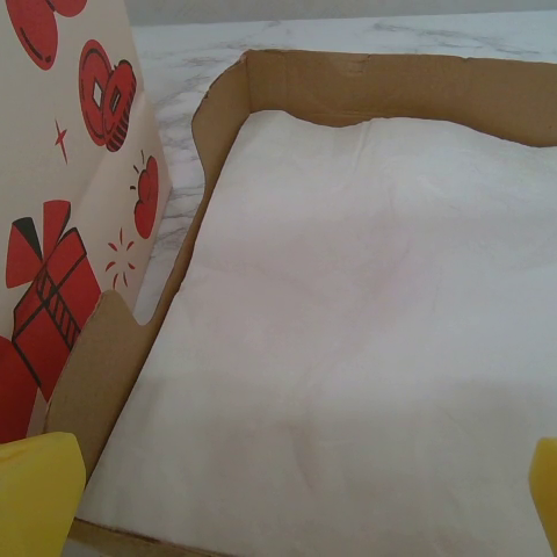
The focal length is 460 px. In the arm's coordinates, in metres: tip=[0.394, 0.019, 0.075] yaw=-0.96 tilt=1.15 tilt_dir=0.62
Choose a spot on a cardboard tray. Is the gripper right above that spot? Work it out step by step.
Cardboard tray: pixel (397, 87)
Going straight down, the gripper lands at: (309, 509)
Offset right in the image ≈ 0.042 m
Offset up in the image ≈ 0.183 m
Image right, in the arm's axes = (cos(yaw), sin(yaw)) = (cos(-0.96), sin(-0.96)) = (0.574, -0.819)
Image up, in the arm's axes = (-sin(yaw), cos(yaw)) = (0.819, 0.574)
Move = offset right × image right + offset up × image up = 0.042 × (0.574, -0.819) + 0.183 × (0.819, 0.574) = (0.174, 0.071) m
New position = tip + move = (0.394, 0.019) + (0.174, 0.071) = (0.568, 0.090) m
Distance to move = √(0.174² + 0.071²) = 0.188 m
Lined up (within 0.02 m)? 0.188 ≥ 0.02, so no
